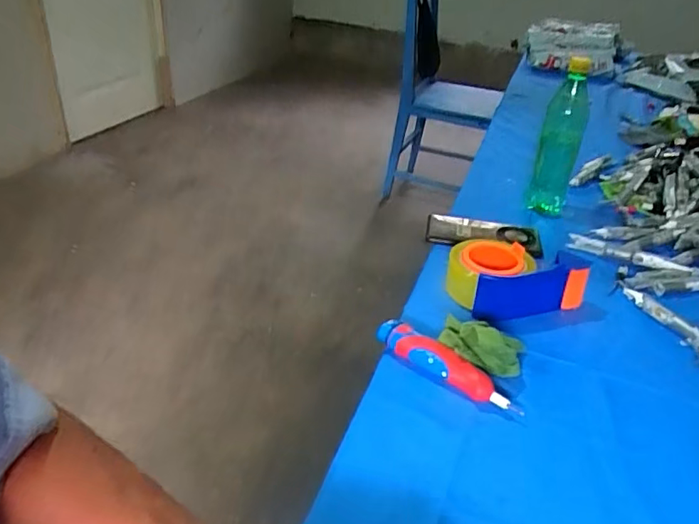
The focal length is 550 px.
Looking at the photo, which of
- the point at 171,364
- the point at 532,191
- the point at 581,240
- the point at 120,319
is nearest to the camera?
the point at 581,240

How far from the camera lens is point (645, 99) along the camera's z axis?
4.673 feet

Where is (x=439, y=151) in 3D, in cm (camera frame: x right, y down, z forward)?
(41.0, -50.3, 247.1)

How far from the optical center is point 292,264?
1.79m

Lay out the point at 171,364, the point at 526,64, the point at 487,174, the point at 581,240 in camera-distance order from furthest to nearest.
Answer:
1. the point at 526,64
2. the point at 171,364
3. the point at 487,174
4. the point at 581,240

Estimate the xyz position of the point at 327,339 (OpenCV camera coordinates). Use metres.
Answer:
(-0.065, 0.228, 1.647)

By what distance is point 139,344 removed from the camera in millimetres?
1459

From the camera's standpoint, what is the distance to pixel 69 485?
1.109ft

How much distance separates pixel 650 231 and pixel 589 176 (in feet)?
0.65

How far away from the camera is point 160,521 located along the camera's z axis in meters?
0.34

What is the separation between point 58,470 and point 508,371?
15.63 inches

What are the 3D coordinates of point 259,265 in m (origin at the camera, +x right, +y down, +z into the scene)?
(-0.292, 0.010, 1.813)

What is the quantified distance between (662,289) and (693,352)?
112mm

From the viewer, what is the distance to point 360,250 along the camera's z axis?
5.934 feet

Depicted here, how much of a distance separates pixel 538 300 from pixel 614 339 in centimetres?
9.5

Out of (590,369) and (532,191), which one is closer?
(590,369)

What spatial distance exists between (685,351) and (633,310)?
75mm

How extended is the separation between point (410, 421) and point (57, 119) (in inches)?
90.57

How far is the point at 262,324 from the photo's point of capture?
168.1cm

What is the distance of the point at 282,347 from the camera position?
1.63 meters

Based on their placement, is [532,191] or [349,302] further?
[349,302]

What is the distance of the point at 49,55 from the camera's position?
2277 mm

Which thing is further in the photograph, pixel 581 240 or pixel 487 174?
pixel 487 174
